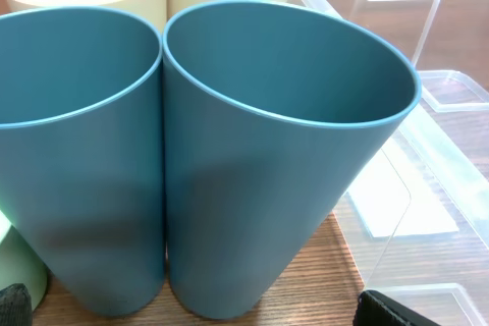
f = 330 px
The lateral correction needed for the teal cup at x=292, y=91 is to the right.
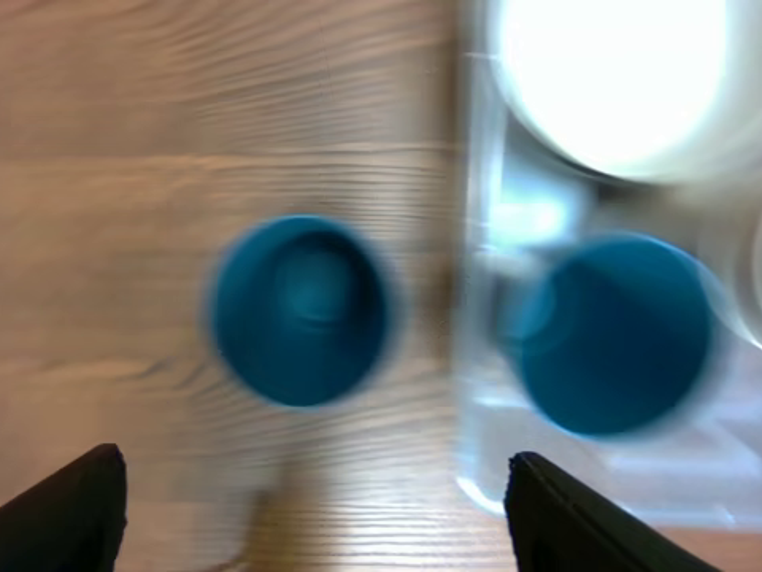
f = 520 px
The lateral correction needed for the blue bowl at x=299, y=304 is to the left.
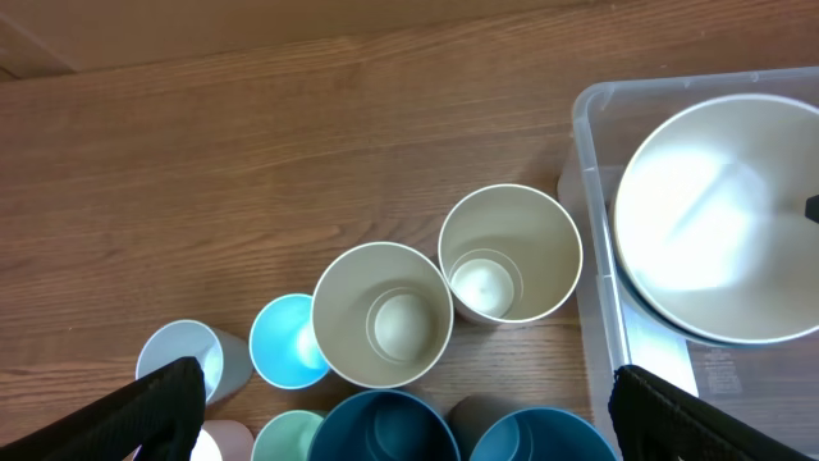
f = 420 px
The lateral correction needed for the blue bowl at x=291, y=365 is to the left.
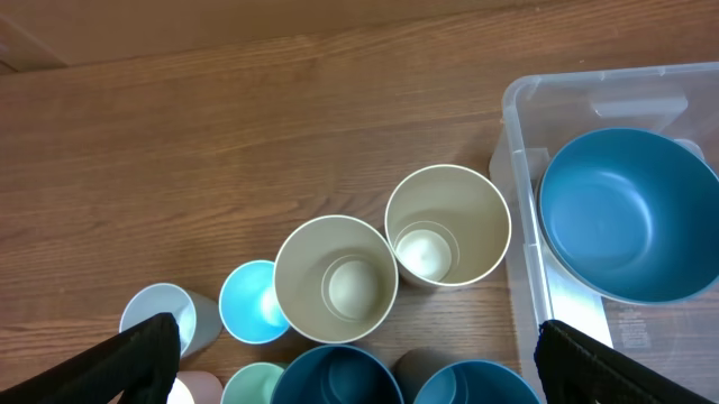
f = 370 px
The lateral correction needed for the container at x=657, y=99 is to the right.
